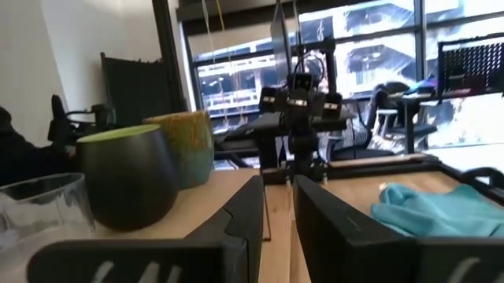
Say whether the arm needs to shift left or right to align with the turquoise cloth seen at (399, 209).
Right

Looking through the gripper camera, what's the vertical distance between the gripper's aim line and the turquoise cloth (centimeters)?
Down: 21.6 cm

Forward distance along the gripper's pointing direction, fingertips to the turquoise cloth (centimeters)?
28.7 cm

